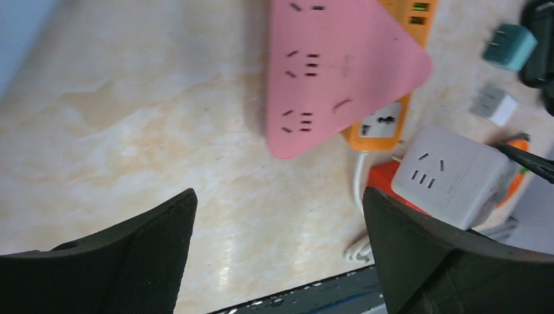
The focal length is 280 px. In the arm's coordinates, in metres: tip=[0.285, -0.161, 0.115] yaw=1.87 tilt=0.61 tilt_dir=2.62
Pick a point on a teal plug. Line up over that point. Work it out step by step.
Teal plug: at (510, 48)
Where the gripper would land: (225, 130)
Error right in the image ≈ 0.328 m
Error up in the image ≈ 0.051 m
Image right, in the arm's axes = (cos(yaw), sin(yaw)) = (cos(1.87), sin(1.87)) = (-0.295, 0.956)
Image up, in the arm's axes = (-sin(yaw), cos(yaw)) = (-0.956, -0.295)
Move = error right × image right + error up × image up = 0.328 × (-0.295, 0.956) + 0.051 × (-0.956, -0.295) = (-0.146, 0.299) m
Goal = tip + move = (0.285, -0.161) + (-0.146, 0.299) = (0.139, 0.138) m
Length of the move = √((-0.146)² + 0.299²) = 0.333 m
Lined up to begin with (within 0.02 m)? 0.333 ≥ 0.02, so no
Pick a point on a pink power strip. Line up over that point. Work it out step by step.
Pink power strip: at (349, 62)
Where the gripper would land: (225, 130)
Error right in the image ≈ 0.077 m
Error up in the image ≈ 0.055 m
Image right, in the arm's axes = (cos(yaw), sin(yaw)) = (cos(1.87), sin(1.87)) = (-0.295, 0.956)
Image up, in the arm's axes = (-sin(yaw), cos(yaw)) = (-0.956, -0.295)
Move = error right × image right + error up × image up = 0.077 × (-0.295, 0.956) + 0.055 × (-0.956, -0.295) = (-0.075, 0.057) m
Goal = tip + move = (0.285, -0.161) + (-0.075, 0.057) = (0.210, -0.104) m
Length of the move = √((-0.075)² + 0.057²) = 0.094 m
Lined up to begin with (within 0.02 m)? 0.094 ≥ 0.02, so no
